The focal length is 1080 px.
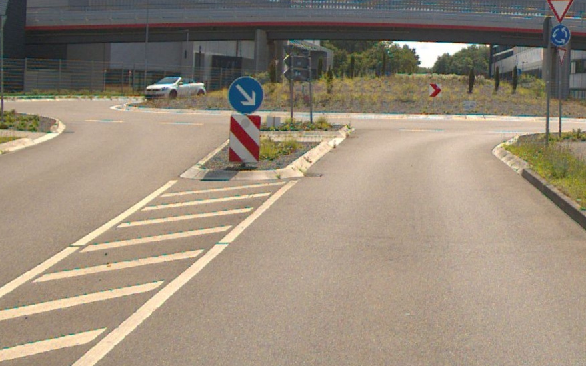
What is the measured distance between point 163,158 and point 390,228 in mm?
11026

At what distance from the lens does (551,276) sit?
28.2 ft

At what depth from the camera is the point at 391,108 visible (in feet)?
145

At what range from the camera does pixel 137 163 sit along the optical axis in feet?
68.0

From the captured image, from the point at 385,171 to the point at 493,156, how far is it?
4.86 m

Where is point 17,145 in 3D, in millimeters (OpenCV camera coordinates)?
(-5966, -804, 24506)

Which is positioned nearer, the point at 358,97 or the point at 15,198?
the point at 15,198

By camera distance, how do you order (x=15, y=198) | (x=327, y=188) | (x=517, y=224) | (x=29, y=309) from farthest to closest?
(x=327, y=188) → (x=15, y=198) → (x=517, y=224) → (x=29, y=309)

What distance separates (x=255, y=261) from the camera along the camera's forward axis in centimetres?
945

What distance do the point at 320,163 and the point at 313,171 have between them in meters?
1.80

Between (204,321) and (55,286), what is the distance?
1735 millimetres

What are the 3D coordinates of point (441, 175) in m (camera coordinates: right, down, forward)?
(2.49, -0.11, 18.01)

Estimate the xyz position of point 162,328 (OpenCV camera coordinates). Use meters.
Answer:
(-0.79, 0.85, 6.89)

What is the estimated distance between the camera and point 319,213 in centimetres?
1286

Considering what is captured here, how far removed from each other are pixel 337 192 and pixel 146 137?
14.4 metres

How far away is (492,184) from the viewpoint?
16.4m

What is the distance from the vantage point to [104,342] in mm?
6572

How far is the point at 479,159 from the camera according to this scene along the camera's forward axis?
2195cm

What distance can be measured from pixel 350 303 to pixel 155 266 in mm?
2190

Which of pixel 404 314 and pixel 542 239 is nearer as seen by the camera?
pixel 404 314

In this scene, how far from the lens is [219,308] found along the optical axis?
7503 millimetres

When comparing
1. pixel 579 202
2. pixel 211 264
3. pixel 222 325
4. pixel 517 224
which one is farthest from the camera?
pixel 579 202

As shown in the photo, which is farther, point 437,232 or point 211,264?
point 437,232
